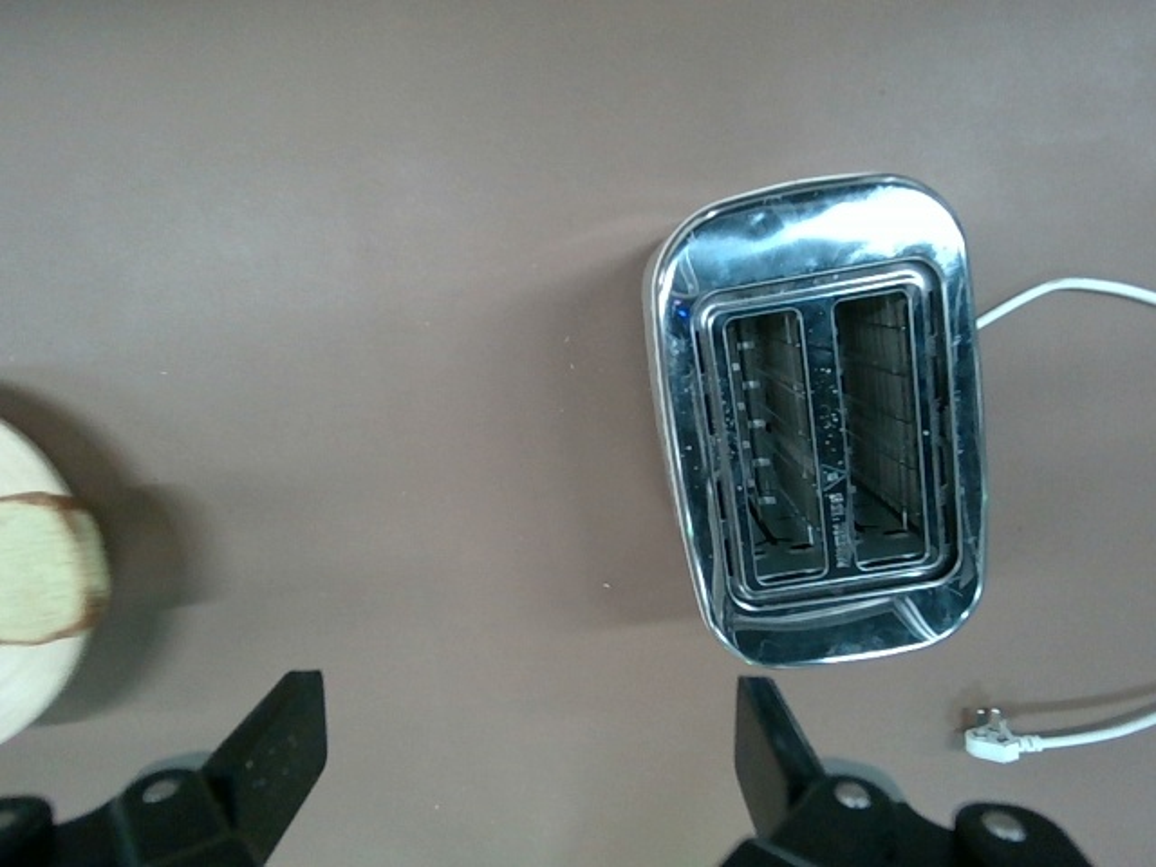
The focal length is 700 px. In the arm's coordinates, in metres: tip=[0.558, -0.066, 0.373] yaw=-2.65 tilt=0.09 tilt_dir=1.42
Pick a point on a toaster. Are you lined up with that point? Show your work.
Toaster: pixel (824, 472)
Where the gripper would land: (589, 422)
Error right in the image ≈ 0.125 m
Error up in the image ≈ 0.003 m
Image right, in the arm's axes = (cos(yaw), sin(yaw)) = (cos(-2.65), sin(-2.65)) = (-0.882, -0.472)
Image up, in the arm's axes = (-sin(yaw), cos(yaw)) = (0.472, -0.882)
Move = error right × image right + error up × image up = 0.125 × (-0.882, -0.472) + 0.003 × (0.472, -0.882) = (-0.109, -0.062) m
Goal = tip + move = (0.558, -0.066) + (-0.109, -0.062) = (0.449, -0.128) m
Length of the move = √((-0.109)² + (-0.062)²) = 0.125 m
Lined up (within 0.02 m)? 0.125 ≥ 0.02, so no
